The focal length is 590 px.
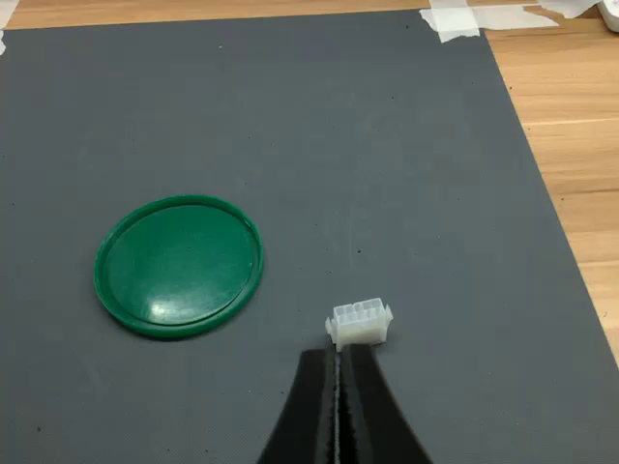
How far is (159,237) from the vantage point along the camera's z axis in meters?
0.314

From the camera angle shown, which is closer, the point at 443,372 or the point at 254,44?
the point at 443,372

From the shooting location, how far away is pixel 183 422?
259mm

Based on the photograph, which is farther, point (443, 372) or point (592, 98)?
point (592, 98)

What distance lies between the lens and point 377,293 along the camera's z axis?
0.966ft

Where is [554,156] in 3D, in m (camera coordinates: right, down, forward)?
(0.143, -0.045, 0.348)

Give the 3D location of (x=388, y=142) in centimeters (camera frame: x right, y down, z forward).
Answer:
(4.7, -5.6, 36.0)

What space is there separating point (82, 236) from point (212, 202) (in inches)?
2.87

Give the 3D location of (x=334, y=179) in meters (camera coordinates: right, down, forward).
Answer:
(0.014, -0.032, 0.343)

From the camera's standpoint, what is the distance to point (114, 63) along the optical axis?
0.419 metres

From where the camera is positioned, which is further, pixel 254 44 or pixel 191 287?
pixel 254 44

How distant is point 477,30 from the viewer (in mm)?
429

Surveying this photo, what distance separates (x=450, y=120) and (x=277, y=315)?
0.173 meters

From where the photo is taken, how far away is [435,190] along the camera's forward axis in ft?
1.098

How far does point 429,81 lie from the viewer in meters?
0.394

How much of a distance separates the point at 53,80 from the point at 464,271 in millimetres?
305

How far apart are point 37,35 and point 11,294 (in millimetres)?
236

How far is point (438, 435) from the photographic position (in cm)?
25.0

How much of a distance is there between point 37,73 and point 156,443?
28.6 cm

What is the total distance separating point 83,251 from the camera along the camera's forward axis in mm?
317

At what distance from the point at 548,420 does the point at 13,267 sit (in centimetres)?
27.2
